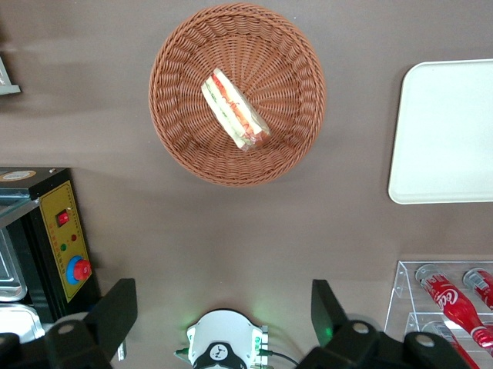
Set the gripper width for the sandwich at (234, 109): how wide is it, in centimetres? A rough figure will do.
Probably around 5 centimetres.

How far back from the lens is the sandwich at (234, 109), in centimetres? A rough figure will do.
Close to 46 centimetres.

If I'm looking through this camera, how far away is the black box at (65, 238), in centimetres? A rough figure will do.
Its depth is about 59 centimetres.

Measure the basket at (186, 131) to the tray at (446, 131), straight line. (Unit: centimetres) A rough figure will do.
Estimated: 49 centimetres.

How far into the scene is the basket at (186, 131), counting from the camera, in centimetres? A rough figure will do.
Approximately 56 centimetres.

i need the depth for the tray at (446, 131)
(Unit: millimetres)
It's 554 millimetres away.

